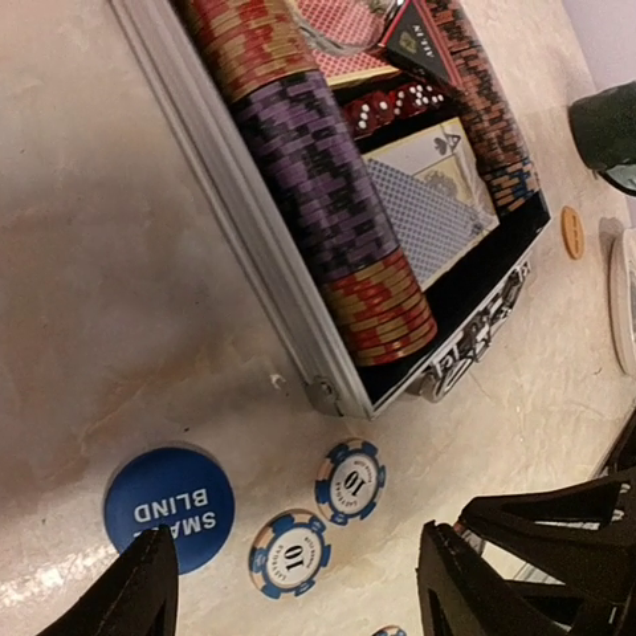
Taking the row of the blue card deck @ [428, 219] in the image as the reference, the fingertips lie below it.
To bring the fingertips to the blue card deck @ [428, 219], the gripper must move 6.2 cm right, 3.8 cm up and 13.9 cm forward.
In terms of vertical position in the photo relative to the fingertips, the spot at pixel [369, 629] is further down.
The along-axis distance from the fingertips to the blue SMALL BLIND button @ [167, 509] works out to 4.4 cm.
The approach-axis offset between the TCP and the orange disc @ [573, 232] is 29.8 cm.
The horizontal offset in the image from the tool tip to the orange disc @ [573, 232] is 25.5 cm right.
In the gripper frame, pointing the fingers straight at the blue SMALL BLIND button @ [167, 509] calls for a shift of 4.4 cm left and 3.9 cm down.
